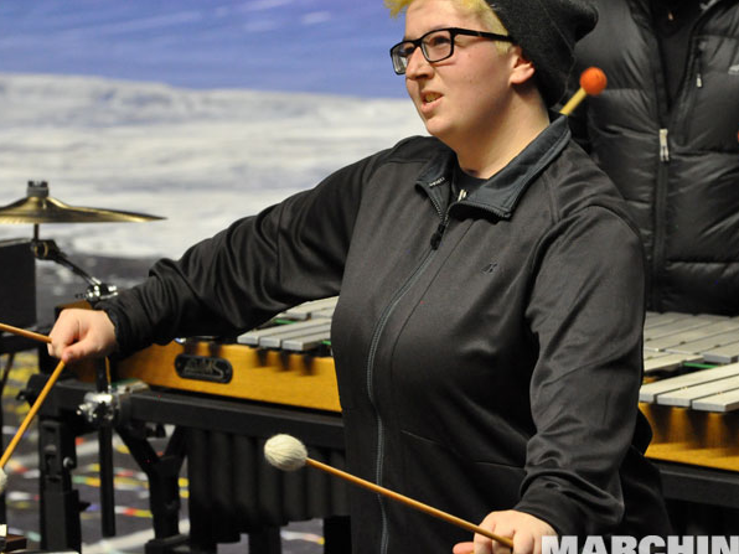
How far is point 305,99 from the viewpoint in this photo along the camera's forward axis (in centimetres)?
2293

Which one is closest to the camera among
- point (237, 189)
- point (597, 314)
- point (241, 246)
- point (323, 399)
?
point (597, 314)

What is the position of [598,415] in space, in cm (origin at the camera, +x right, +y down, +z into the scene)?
(27, 17, 408)

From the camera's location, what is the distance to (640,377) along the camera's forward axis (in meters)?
4.24

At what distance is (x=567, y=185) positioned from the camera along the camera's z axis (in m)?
4.47

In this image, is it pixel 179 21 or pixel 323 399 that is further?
pixel 179 21

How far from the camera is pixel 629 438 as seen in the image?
4.12 m

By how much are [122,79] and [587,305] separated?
68.0ft

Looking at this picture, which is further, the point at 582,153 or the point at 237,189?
the point at 237,189

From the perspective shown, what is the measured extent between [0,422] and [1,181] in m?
11.7

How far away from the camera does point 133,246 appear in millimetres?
17910

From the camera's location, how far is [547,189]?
4.48 m

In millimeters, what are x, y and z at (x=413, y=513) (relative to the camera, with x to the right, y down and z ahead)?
(60, 321, 4612)

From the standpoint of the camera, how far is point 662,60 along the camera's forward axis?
24.7ft

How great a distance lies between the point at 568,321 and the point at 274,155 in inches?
660

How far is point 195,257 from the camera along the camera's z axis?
5.33m

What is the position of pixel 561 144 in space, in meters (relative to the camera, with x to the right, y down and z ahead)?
(0.26, -0.18, 4.62)

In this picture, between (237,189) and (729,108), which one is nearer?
(729,108)

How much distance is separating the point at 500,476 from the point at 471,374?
16cm

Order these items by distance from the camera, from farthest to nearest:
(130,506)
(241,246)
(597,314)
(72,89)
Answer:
(72,89)
(130,506)
(241,246)
(597,314)

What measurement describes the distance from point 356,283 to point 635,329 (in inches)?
24.4

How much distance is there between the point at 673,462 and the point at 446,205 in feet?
5.18

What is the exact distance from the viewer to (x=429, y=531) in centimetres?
459
